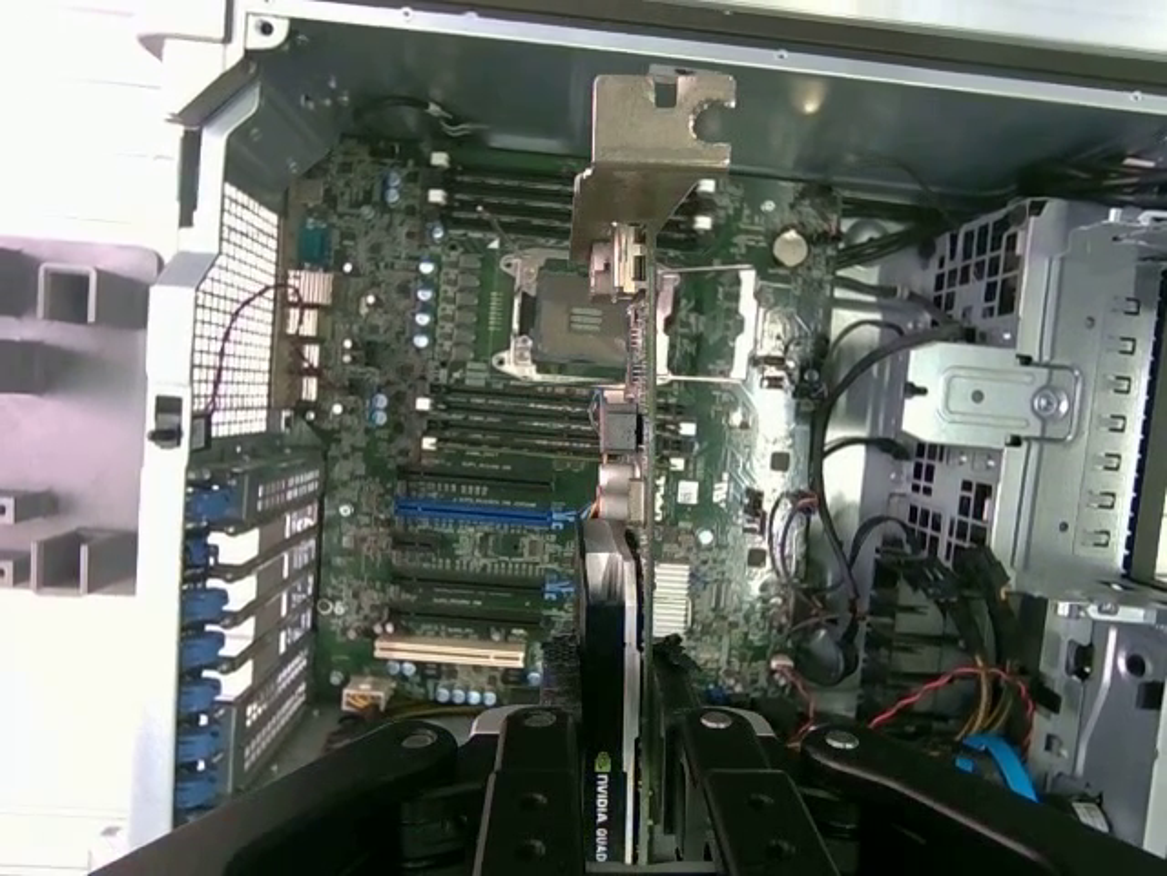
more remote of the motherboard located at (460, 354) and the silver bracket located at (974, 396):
motherboard
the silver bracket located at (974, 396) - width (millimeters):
47
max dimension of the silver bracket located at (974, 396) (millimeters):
83
